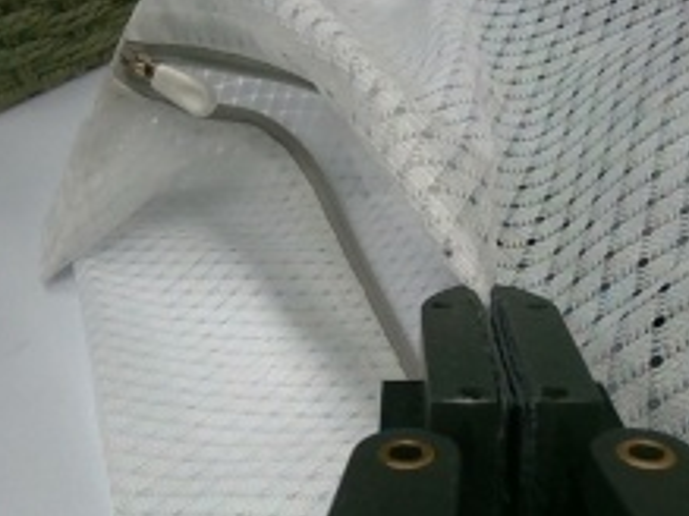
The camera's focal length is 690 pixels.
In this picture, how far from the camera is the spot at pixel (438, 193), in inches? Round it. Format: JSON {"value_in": 5}
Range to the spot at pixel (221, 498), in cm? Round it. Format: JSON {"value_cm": 18}
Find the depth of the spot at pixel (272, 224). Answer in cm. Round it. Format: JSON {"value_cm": 24}
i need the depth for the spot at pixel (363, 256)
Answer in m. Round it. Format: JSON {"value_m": 0.22}
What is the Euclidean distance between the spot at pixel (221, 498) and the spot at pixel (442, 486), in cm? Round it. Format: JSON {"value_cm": 13}
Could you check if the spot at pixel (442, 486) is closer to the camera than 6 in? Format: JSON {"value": true}
